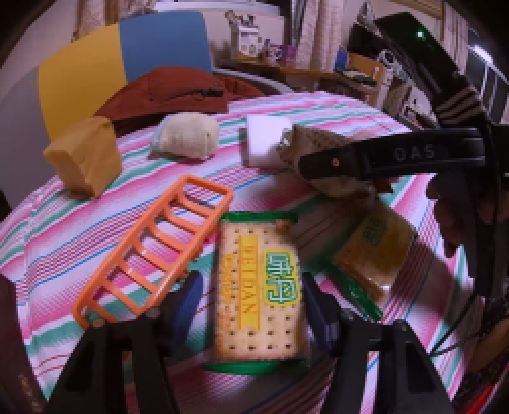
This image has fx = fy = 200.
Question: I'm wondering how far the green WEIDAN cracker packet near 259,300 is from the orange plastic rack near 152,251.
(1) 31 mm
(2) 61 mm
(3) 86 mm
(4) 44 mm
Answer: 3

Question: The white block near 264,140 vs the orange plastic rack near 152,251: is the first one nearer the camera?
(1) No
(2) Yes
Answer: 1

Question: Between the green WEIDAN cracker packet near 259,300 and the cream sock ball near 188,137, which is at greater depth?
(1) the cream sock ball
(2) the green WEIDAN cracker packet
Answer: 1

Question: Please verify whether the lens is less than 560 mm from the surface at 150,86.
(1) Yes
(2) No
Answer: 1

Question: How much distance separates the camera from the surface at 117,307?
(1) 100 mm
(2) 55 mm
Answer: 1

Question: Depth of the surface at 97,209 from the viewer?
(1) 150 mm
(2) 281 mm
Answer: 1

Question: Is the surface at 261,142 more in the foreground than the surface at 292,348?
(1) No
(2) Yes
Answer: 1

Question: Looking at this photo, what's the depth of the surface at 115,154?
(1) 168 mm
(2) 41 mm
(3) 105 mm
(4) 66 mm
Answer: 1

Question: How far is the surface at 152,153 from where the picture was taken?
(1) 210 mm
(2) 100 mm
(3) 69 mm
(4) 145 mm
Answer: 1

